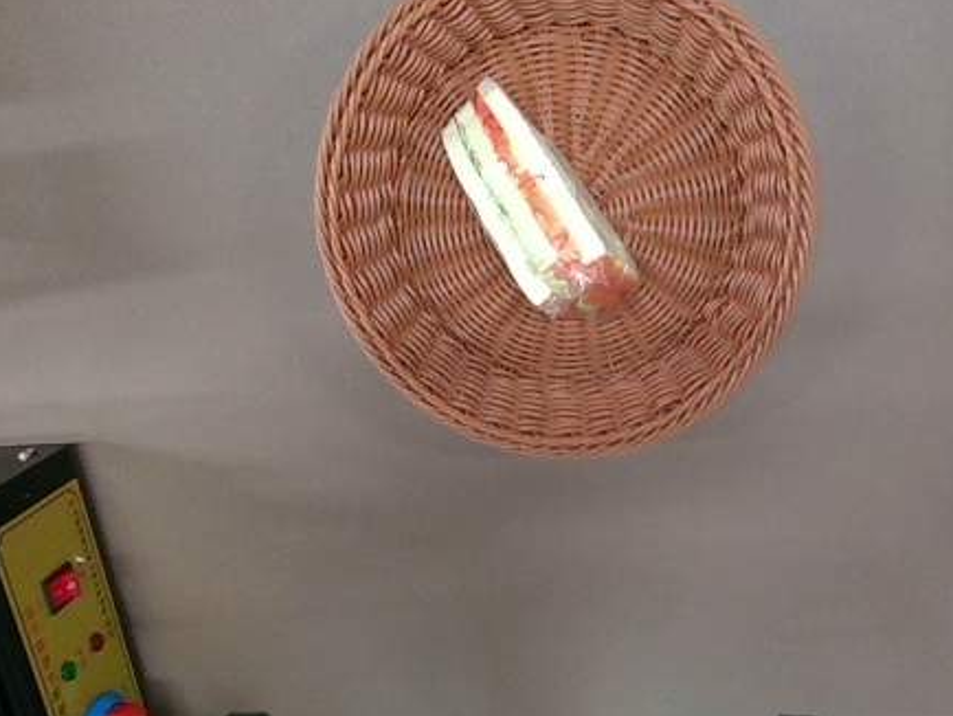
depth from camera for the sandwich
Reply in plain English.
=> I'd estimate 0.45 m.
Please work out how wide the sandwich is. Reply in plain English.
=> It measures about 0.06 m.
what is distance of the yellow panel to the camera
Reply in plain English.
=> Roughly 0.58 m.
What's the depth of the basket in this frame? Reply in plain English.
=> 0.55 m, roughly.
